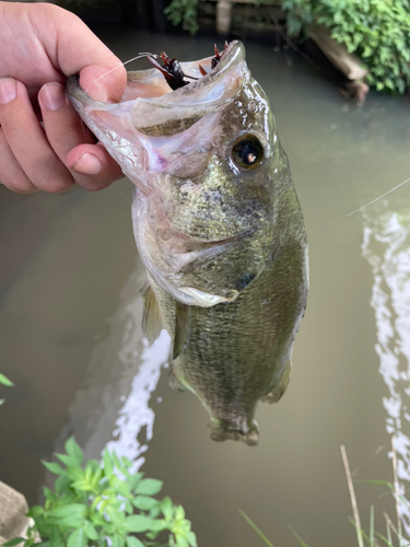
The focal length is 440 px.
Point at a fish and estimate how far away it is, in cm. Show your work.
Location: (212, 231)
Opposite edges: (173, 60), (255, 444)
Span in pixels = √((255 − 173)² + (444 − 60)²) = 393 px
Actual span ≈ 23.0 cm
Distance = focal length × actual span / span in pixels = 440 × 23.0 / 393 = 25.8 cm
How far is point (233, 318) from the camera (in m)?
0.294
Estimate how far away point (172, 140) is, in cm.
22.8
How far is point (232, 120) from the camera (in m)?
0.230
